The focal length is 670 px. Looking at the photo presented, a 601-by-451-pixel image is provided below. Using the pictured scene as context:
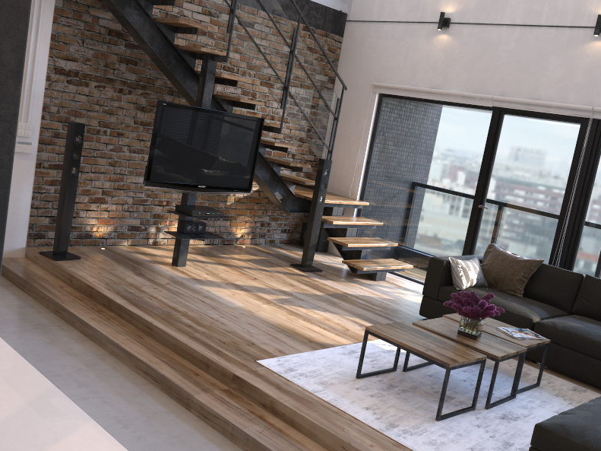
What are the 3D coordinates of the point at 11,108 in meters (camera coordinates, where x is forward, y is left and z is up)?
(1.24, 0.53, 0.22)

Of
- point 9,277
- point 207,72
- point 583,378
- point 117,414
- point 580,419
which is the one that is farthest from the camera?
point 207,72

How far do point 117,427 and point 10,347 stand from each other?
1.63 m

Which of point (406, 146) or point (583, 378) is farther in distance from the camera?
point (406, 146)

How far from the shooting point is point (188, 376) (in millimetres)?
4179

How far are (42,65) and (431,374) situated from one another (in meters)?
4.17

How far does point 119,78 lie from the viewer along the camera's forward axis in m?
6.42

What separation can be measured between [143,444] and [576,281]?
158 inches

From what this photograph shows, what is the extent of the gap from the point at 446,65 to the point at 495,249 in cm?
226

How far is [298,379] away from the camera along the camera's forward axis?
13.6ft

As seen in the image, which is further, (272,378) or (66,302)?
(66,302)

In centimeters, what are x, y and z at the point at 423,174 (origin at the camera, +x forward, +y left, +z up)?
(759, -139, 58)

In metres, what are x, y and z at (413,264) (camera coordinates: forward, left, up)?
(7.67, -1.29, -0.44)

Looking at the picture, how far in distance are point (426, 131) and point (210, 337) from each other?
4.02m

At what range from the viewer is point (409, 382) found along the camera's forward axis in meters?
4.44

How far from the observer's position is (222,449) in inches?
140

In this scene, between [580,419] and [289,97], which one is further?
[289,97]

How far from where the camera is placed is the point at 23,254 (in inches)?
243

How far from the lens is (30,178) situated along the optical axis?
6.05 m

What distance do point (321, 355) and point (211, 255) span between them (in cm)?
281

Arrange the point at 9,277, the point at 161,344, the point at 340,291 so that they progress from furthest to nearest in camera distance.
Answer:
the point at 340,291 > the point at 9,277 > the point at 161,344

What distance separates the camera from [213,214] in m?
6.20

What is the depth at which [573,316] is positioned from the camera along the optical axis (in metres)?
5.65
